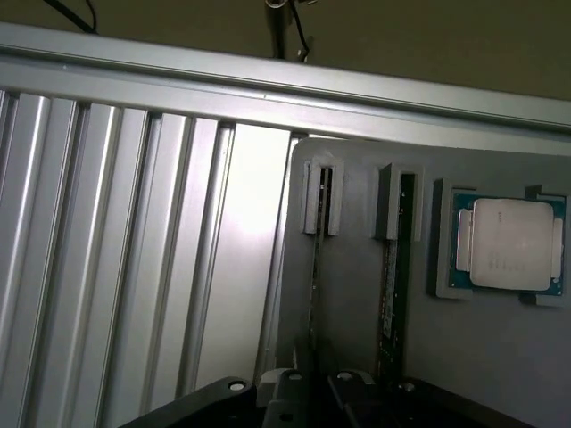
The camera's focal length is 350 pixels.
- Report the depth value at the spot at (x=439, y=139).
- About 18.6 centimeters.
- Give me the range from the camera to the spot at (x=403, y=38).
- About 103.6 centimeters.
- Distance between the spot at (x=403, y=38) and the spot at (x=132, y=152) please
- About 107.6 centimeters.
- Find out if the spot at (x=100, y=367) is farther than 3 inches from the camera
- Yes.
